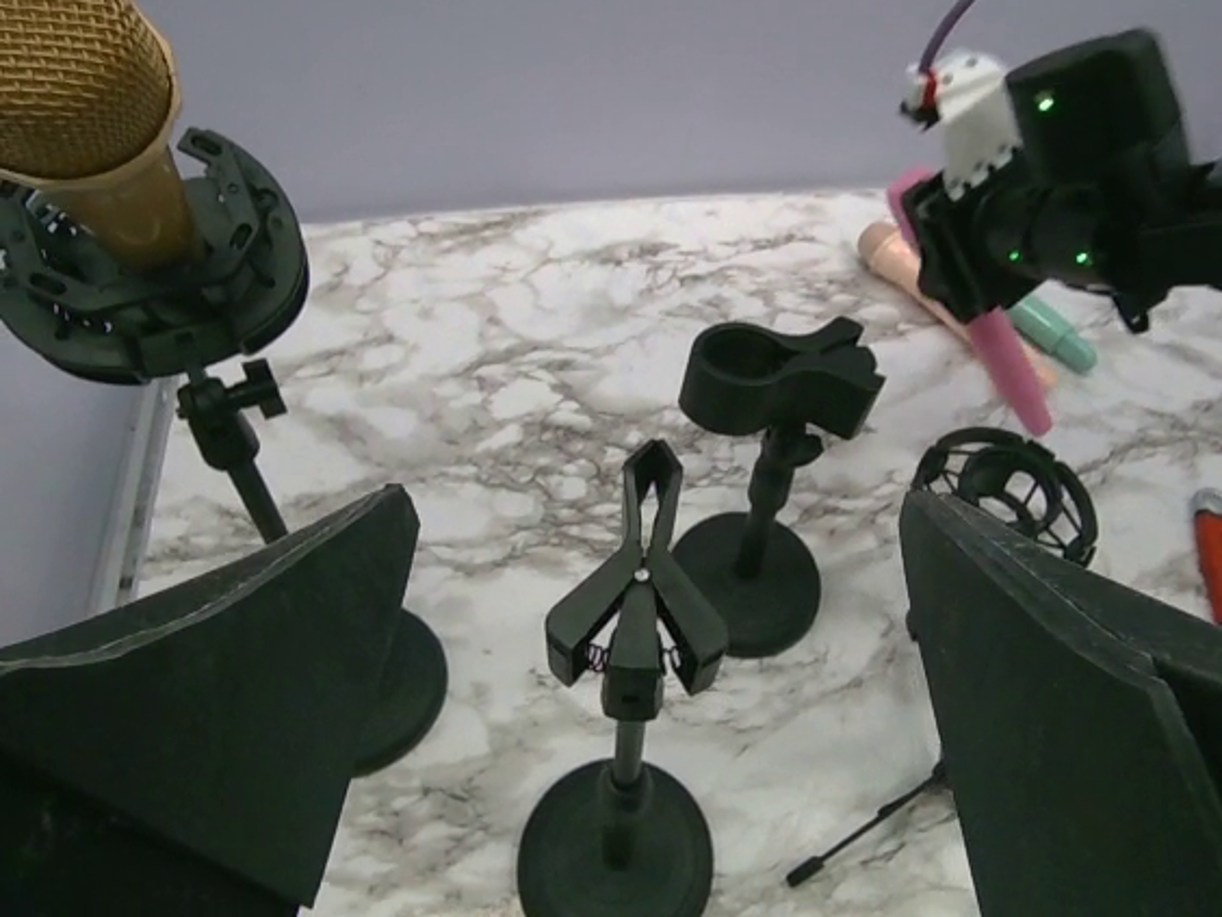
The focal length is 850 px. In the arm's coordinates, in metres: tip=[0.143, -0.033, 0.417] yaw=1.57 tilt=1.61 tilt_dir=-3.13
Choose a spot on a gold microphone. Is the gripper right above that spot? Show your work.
Gold microphone: pixel (89, 76)
Where the gripper would land: below the picture
Gap right in the picture ≈ -0.122 m
Gap up in the picture ≈ 0.078 m
Picture right, in the arm's axes = (cos(yaw), sin(yaw)) = (cos(1.57), sin(1.57)) = (0.001, 1.000)
Picture up, in the arm's axes = (-sin(yaw), cos(yaw)) = (-1.000, 0.001)
Move = gap right * picture right + gap up * picture up = -0.122 * (0.001, 1.000) + 0.078 * (-1.000, 0.001) = (-0.078, -0.122) m
Target = tip + move = (0.143, -0.033) + (-0.078, -0.122) = (0.065, -0.155) m
Distance to move = sqrt((-0.078)^2 + (-0.122)^2) = 0.145 m
Lined up (within 0.02 m)? 0.145 >= 0.02, so no
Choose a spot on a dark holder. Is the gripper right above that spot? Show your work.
Dark holder: pixel (614, 842)
Where the gripper would land: below the picture
Gap right in the picture ≈ -0.003 m
Gap up in the picture ≈ 0.036 m
Picture right, in the arm's axes = (cos(yaw), sin(yaw)) = (cos(1.57), sin(1.57)) = (0.001, 1.000)
Picture up, in the arm's axes = (-sin(yaw), cos(yaw)) = (-1.000, 0.001)
Move = gap right * picture right + gap up * picture up = -0.003 * (0.001, 1.000) + 0.036 * (-1.000, 0.001) = (-0.036, -0.003) m
Target = tip + move = (0.143, -0.033) + (-0.036, -0.003) = (0.107, -0.036) m
Distance to move = sqrt((-0.036)^2 + (-0.003)^2) = 0.036 m
Lined up (within 0.02 m)? 0.036 >= 0.02, so no
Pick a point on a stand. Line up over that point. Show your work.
Stand: pixel (213, 408)
Where the gripper would land: below the picture
Gap right in the picture ≈ -0.165 m
Gap up in the picture ≈ 0.125 m
Picture right, in the arm's axes = (cos(yaw), sin(yaw)) = (cos(1.57), sin(1.57)) = (0.001, 1.000)
Picture up, in the arm's axes = (-sin(yaw), cos(yaw)) = (-1.000, 0.001)
Move = gap right * picture right + gap up * picture up = -0.165 * (0.001, 1.000) + 0.125 * (-1.000, 0.001) = (-0.125, -0.165) m
Target = tip + move = (0.143, -0.033) + (-0.125, -0.165) = (0.018, -0.198) m
Distance to move = sqrt((-0.125)^2 + (-0.165)^2) = 0.207 m
Lined up before moving (within 0.02 m)? 0.207 >= 0.02, so no
